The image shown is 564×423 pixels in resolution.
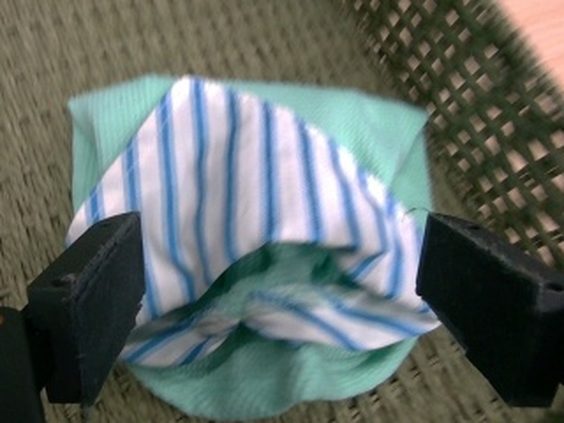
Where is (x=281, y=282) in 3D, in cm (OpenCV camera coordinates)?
(-0.1, 2.5, 13.4)

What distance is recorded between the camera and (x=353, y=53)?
218 mm

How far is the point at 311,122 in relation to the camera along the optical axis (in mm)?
162

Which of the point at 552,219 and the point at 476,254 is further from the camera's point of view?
the point at 552,219

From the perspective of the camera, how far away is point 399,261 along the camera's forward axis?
0.135m

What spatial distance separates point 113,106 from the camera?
0.503ft

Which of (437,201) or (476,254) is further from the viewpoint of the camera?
(437,201)

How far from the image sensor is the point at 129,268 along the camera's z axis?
8.4 cm

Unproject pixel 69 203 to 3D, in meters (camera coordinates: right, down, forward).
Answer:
(-0.093, -0.004, 0.160)

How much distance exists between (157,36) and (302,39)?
0.258 feet

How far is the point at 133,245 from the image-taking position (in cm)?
8.7

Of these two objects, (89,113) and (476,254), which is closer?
(476,254)

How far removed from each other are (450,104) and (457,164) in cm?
3.1

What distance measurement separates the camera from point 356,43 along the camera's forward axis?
0.724 ft

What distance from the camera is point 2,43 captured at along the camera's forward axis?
177 mm

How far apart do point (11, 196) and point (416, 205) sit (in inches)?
7.29

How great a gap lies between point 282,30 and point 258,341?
16.5cm

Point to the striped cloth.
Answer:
[254,219]
